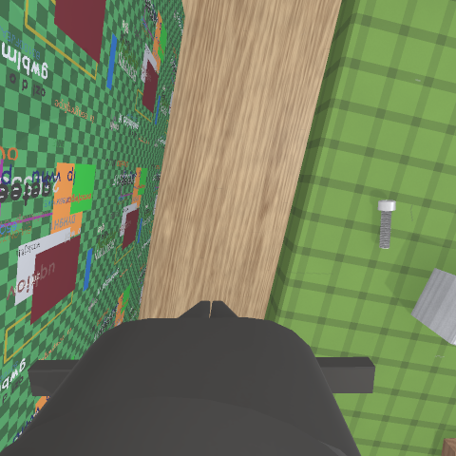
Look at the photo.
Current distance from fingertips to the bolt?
Approximately 114 mm
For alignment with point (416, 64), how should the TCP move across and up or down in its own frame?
Right by 115 mm; up by 127 mm
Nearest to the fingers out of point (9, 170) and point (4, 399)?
Point (9, 170)
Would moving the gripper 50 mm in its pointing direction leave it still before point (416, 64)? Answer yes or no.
No
